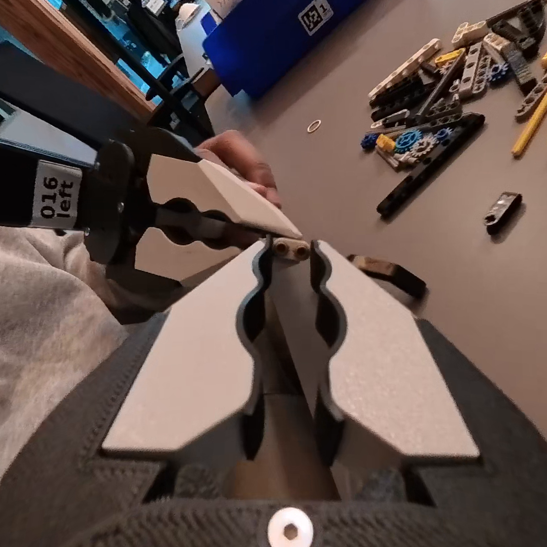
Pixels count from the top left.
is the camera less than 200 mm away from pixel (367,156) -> No.
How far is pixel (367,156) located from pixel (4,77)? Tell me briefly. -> Taking depth into account, pixel (367,156) and pixel (4,77) are 1157 mm apart.
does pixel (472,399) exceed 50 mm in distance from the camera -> Yes.
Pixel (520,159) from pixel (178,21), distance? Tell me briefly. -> Measured point to point, pixel (520,159) and pixel (178,21) are 2033 mm apart.
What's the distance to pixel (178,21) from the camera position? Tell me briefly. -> Pixel (178,21) has a depth from the camera of 1792 mm.
